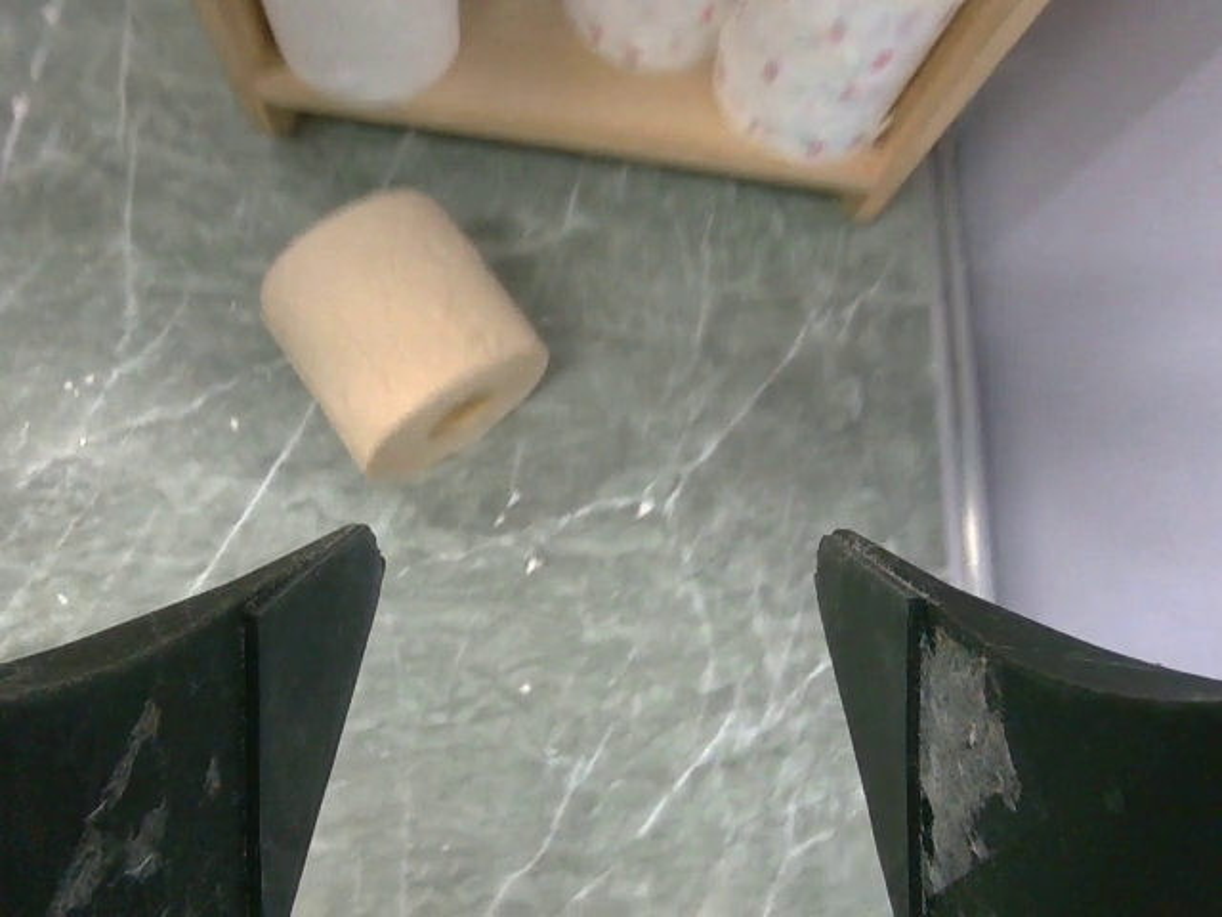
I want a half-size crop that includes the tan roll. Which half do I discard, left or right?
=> right
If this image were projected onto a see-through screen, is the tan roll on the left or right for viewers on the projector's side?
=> left
